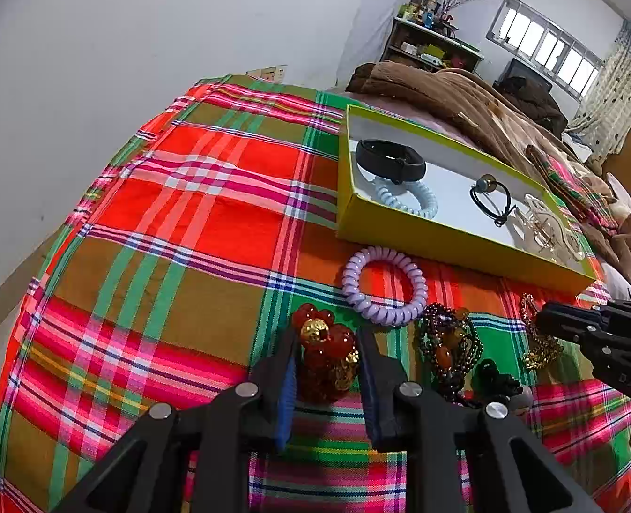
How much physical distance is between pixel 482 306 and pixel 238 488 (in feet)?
0.590

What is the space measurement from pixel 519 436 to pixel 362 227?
0.439 ft

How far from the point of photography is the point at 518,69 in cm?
154.8

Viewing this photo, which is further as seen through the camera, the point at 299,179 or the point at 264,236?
the point at 299,179

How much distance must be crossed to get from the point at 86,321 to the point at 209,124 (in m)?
0.192

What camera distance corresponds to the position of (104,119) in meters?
0.536

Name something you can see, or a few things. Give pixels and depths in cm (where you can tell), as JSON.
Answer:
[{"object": "dark bead bracelet", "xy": [448, 345]}, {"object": "red bead bracelet", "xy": [316, 329]}, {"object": "plaid cloth", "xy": [218, 218], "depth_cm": 16.1}, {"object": "purple coil tie", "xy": [385, 287]}]

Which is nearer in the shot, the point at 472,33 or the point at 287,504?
the point at 287,504

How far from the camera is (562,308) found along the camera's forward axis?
0.152 metres

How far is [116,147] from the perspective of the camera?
0.629 m

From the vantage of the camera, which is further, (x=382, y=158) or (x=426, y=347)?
(x=382, y=158)

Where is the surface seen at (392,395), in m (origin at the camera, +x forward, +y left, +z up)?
(0.076, -0.023, -0.041)

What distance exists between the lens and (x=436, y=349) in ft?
0.434

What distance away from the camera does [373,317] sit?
14.2 cm

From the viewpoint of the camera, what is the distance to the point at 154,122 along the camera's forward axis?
0.215 metres

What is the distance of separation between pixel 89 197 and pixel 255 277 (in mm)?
134

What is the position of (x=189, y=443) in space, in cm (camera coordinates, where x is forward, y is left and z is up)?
(6.3, 3.7, -5.3)

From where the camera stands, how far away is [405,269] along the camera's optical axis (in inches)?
6.61
